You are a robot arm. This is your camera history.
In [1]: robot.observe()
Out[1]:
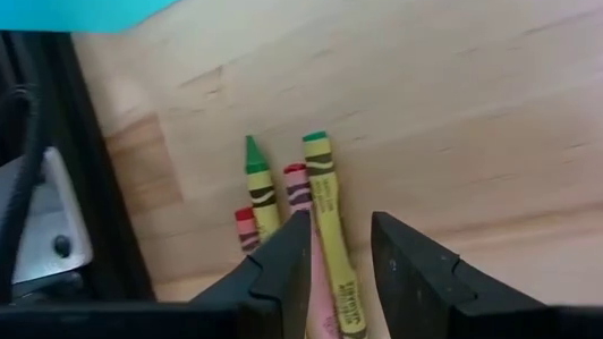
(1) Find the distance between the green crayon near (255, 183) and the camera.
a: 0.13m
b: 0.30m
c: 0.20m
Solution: a
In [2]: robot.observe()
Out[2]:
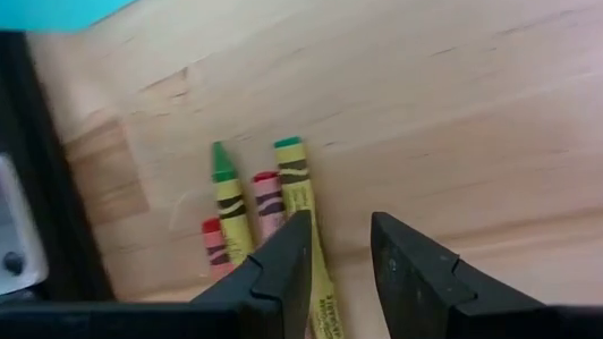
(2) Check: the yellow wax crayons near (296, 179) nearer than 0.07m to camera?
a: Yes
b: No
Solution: b
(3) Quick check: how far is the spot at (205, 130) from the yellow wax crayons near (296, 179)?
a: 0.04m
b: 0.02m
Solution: a
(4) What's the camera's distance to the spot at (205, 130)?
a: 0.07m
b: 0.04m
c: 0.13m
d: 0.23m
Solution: c
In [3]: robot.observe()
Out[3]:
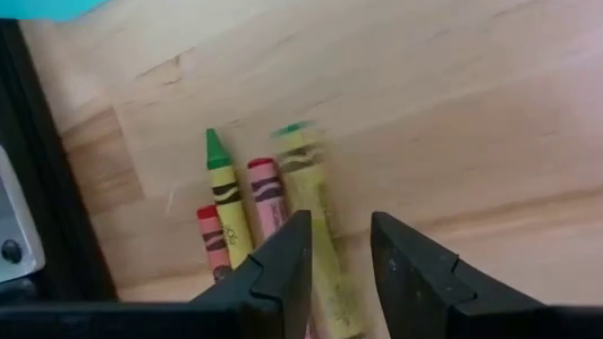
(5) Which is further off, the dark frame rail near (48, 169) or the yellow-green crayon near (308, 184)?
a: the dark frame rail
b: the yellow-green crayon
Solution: a
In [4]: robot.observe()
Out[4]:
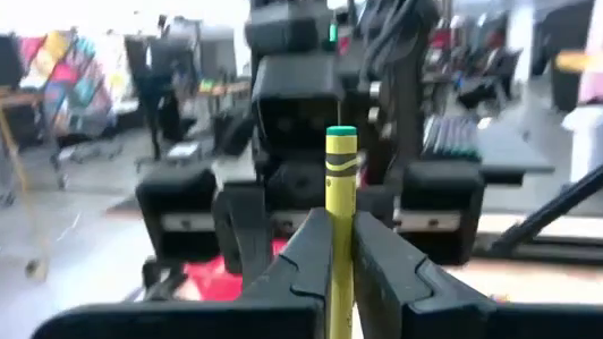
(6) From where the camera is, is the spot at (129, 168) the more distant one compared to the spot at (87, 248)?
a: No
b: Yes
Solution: b
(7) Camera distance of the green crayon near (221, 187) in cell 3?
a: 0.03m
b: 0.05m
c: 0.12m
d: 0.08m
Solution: c
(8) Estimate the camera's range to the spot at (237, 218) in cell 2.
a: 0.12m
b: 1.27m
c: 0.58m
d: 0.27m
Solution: a
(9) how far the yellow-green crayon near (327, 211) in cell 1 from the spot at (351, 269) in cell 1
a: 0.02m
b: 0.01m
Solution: a
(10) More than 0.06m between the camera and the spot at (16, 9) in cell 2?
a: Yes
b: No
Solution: a
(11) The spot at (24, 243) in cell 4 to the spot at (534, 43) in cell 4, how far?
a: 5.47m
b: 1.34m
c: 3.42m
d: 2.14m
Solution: a
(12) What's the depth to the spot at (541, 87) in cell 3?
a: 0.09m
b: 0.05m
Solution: a
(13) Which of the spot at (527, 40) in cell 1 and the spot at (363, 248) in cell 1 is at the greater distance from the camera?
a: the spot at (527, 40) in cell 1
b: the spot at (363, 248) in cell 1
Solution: b
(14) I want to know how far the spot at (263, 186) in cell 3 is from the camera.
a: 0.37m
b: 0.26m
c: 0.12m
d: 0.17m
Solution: c
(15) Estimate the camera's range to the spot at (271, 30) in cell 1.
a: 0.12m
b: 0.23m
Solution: a
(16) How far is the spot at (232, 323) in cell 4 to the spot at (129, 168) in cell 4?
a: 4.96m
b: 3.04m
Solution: a
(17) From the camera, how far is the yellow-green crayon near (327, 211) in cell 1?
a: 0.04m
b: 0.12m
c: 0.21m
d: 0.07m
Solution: b
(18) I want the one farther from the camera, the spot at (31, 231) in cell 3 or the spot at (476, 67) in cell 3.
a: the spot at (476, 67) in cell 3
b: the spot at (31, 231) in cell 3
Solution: b
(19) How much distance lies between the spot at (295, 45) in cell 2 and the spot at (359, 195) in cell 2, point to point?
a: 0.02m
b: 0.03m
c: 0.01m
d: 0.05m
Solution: d
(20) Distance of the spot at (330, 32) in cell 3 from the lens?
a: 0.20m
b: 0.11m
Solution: b
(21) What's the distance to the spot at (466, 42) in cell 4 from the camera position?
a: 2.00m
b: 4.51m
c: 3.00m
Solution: b
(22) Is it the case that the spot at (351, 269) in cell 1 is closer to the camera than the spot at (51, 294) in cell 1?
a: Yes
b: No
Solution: a
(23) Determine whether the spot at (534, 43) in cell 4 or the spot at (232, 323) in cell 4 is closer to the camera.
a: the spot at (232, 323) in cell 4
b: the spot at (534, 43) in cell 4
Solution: a
